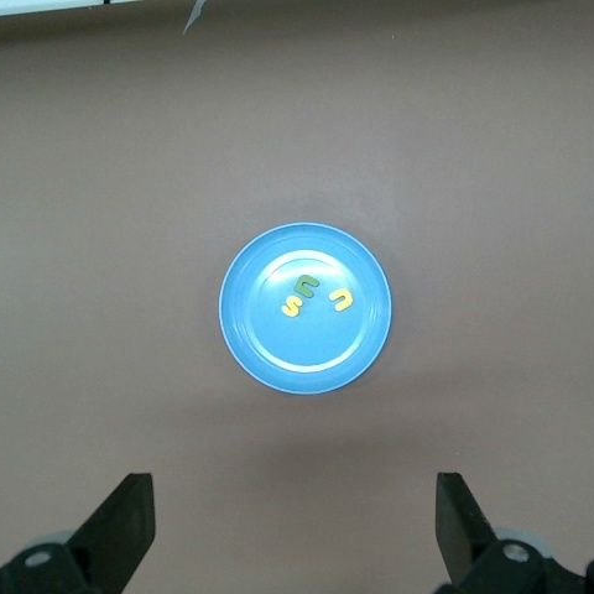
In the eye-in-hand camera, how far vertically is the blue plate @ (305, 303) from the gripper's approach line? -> up by 1.0 inches
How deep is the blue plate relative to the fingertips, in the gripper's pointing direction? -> approximately 16.0 inches
